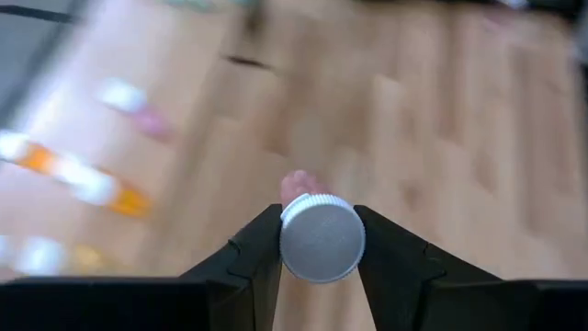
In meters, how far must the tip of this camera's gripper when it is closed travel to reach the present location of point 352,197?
0.328

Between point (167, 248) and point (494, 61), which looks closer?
point (167, 248)

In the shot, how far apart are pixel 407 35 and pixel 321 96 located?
0.670 ft

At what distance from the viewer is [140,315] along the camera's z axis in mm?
35

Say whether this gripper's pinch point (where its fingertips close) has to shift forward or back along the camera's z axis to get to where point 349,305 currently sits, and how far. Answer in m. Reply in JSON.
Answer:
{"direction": "forward", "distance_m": 0.269}

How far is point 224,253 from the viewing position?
0.067m

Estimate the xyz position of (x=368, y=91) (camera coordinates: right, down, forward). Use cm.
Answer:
(12.1, -12.7, 49.3)

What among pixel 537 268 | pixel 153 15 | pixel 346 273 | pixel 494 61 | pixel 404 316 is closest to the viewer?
pixel 404 316

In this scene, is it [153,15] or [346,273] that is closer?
[346,273]

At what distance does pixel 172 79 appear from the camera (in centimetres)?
51.4

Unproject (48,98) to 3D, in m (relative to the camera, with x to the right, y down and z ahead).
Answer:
(-0.431, -0.120, 0.511)

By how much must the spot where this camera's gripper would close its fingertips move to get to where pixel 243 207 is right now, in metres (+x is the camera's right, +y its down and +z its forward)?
(-0.085, 0.037, 0.319)

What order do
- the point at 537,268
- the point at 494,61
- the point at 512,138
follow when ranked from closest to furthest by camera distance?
the point at 537,268 < the point at 512,138 < the point at 494,61

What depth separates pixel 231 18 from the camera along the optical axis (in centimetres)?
56.0

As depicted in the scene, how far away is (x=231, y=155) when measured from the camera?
458 millimetres

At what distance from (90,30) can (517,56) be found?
0.783 meters

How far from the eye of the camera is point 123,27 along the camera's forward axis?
0.563 m

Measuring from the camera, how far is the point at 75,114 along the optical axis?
0.495m

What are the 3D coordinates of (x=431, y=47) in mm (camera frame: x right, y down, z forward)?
(240, -213, 523)

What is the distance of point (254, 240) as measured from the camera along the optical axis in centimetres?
7.5

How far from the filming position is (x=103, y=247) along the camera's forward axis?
41.2 centimetres

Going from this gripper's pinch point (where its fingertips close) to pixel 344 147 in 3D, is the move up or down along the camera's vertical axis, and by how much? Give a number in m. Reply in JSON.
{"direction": "up", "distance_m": 0.050}

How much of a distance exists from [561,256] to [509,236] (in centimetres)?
6.7

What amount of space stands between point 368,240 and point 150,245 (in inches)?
15.92

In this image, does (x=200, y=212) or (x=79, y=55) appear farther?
(x=79, y=55)

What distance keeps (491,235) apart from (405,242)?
416 mm

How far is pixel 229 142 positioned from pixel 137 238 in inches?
7.49
